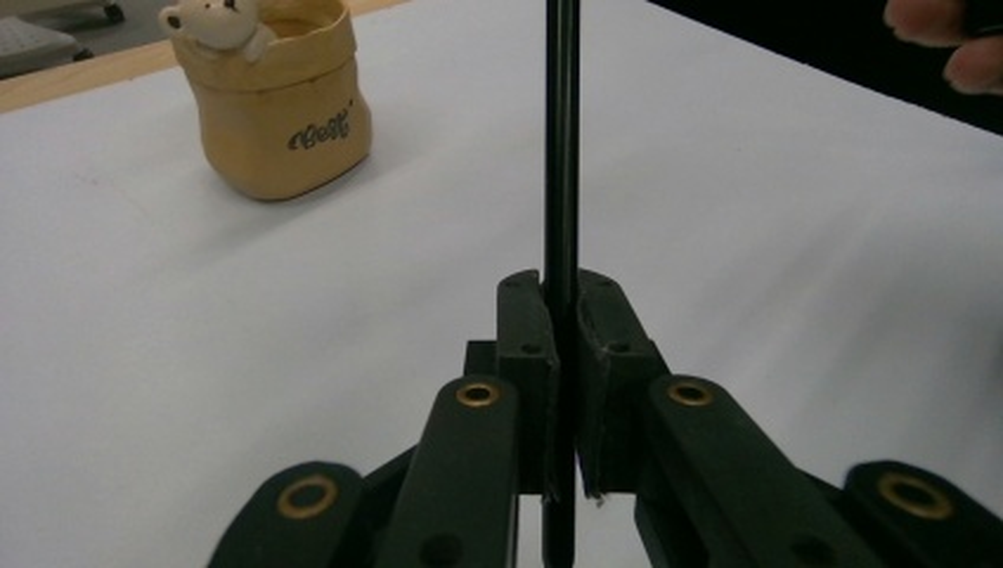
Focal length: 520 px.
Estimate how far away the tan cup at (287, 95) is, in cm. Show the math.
Actual span ≈ 7.6 cm
Edge pixels: (200, 121), (356, 75)
Apparent span = √((356 - 200)² + (121 - 75)²) = 163 px
Distance from the camera = focal length · actual span / apparent span = 520 · 7.6 / 163 = 24.2 cm
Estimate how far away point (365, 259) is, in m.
0.240
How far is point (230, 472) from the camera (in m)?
0.173
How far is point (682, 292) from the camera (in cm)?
23.6
